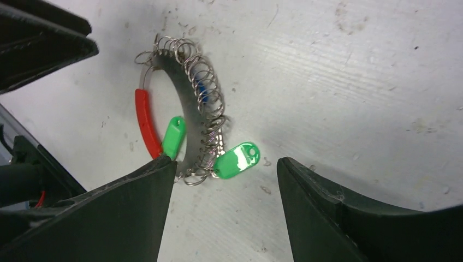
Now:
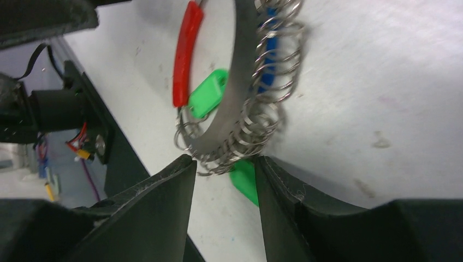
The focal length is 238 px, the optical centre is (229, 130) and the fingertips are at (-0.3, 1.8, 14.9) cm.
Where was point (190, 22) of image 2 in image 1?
[141, 100]
